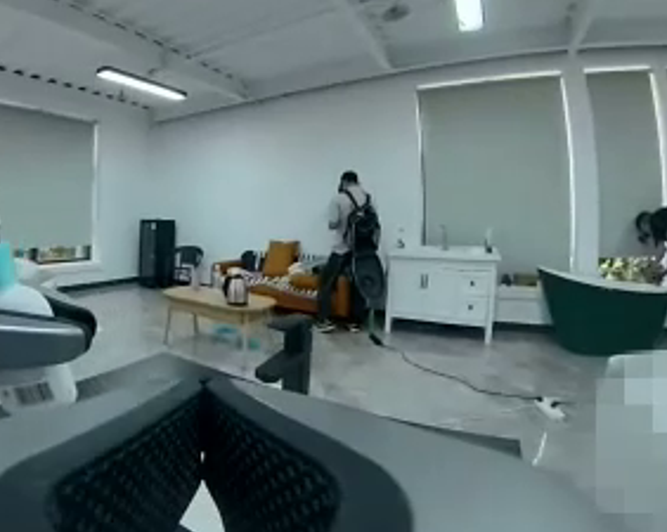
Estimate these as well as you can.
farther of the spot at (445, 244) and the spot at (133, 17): the spot at (445, 244)
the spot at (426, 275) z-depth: 11.8 ft
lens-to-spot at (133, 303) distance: 13.3 ft
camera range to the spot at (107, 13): 7.0 ft
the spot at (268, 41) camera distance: 10.3 ft
